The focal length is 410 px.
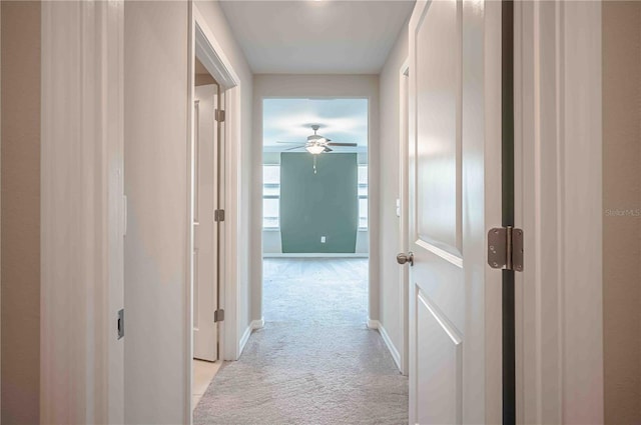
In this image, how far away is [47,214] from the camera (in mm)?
742

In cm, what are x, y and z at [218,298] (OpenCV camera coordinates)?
(-74, 63, 301)

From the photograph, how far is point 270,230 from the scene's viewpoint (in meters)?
9.26

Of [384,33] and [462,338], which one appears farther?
[384,33]

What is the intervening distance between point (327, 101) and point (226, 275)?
118 inches

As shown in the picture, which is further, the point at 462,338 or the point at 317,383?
the point at 317,383

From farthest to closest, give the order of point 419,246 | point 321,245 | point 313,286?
point 321,245 → point 313,286 → point 419,246

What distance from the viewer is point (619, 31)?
0.80 meters

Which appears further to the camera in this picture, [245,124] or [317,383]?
[245,124]

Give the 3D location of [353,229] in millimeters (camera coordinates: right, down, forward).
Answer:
(721, 377, 9133)

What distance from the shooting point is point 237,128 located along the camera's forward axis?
3.02 m

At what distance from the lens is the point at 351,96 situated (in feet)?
12.3

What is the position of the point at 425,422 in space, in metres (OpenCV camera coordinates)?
(0.35, 0.71, 1.40)

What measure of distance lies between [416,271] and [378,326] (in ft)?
7.70

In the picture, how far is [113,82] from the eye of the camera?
0.80 meters

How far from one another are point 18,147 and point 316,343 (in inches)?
113

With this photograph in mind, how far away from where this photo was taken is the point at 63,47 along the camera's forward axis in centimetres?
74

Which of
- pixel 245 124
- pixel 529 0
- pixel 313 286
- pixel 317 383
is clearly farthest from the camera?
pixel 313 286

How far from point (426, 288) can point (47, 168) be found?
109 cm

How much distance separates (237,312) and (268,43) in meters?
2.02

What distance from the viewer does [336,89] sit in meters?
3.75

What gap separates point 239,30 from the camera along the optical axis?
2859 millimetres

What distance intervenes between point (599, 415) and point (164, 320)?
1.37 meters
